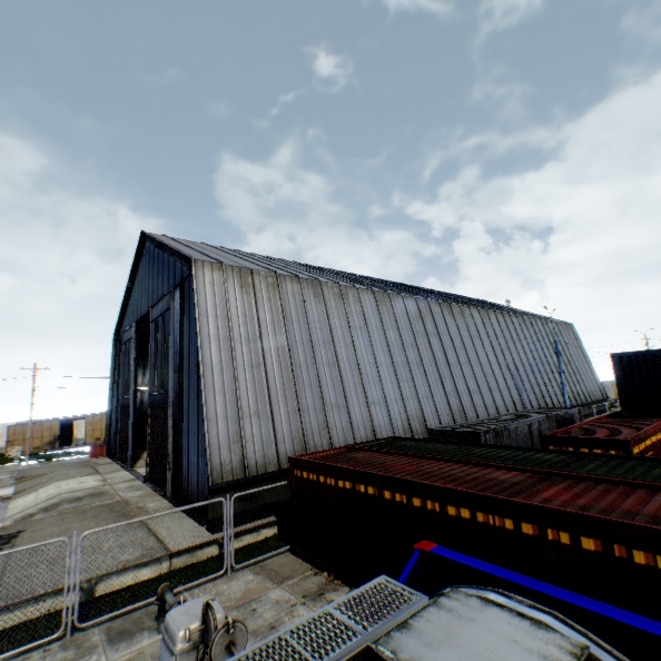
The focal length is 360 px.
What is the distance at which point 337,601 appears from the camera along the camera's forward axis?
12.3ft

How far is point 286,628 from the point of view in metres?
3.40

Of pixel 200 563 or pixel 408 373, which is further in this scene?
pixel 408 373

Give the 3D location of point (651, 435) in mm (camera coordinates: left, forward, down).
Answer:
(-11966, 13187, 3926)

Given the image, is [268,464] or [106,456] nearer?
[268,464]

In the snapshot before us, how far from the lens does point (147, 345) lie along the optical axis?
117 feet

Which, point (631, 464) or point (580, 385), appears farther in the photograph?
point (580, 385)

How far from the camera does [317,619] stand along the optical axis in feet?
11.5

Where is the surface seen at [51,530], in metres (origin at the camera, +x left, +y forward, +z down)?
(10.78, 14.02, 7.73)

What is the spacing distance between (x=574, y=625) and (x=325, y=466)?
7861 millimetres

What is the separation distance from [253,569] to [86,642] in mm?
4163

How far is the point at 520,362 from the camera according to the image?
32242mm

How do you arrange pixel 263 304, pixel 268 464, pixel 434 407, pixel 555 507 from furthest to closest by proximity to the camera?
pixel 434 407 > pixel 263 304 > pixel 268 464 > pixel 555 507

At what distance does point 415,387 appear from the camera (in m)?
22.0

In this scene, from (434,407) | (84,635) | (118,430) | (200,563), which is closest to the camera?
(84,635)

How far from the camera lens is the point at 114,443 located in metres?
32.3

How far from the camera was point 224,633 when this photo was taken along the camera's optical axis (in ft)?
17.8

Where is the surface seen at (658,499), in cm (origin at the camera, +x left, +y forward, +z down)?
(-574, 622, 296)

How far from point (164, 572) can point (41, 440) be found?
134 feet

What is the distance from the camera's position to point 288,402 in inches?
643

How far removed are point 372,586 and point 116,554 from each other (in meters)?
11.1

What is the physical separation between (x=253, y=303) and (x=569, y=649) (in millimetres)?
15960

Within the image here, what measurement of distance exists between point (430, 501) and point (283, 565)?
589 cm
